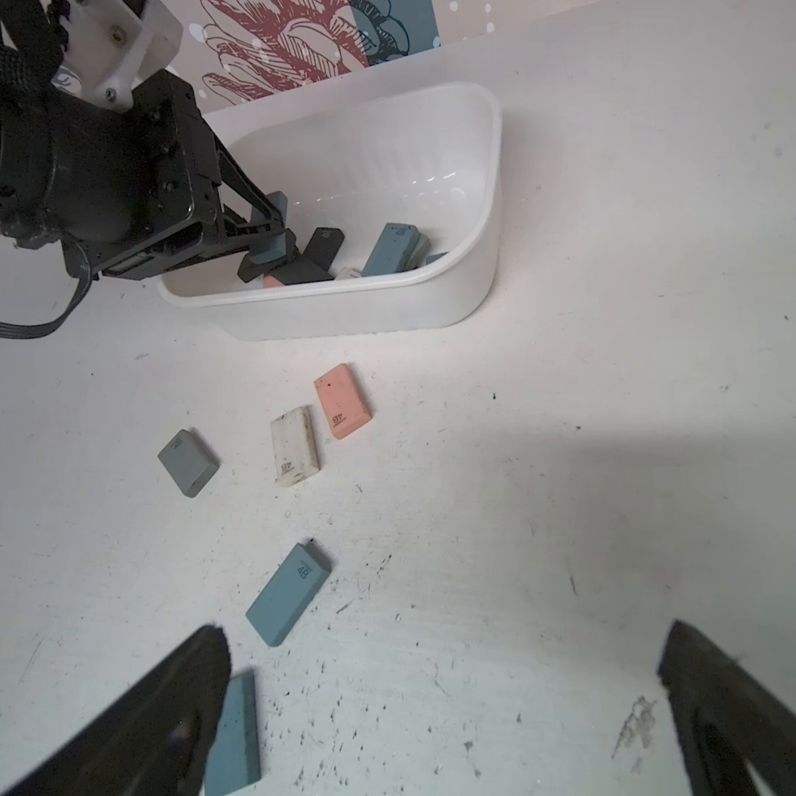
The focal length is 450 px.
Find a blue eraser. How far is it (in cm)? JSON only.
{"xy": [278, 606], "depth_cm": 24.4}
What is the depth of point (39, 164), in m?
0.173
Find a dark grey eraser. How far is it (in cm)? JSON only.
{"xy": [185, 457], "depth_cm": 31.0}
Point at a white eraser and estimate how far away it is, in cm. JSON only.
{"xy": [291, 426], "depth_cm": 29.4}
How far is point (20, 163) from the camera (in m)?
0.167
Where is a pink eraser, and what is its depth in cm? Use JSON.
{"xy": [344, 407], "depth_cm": 28.8}
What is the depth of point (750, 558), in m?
0.198
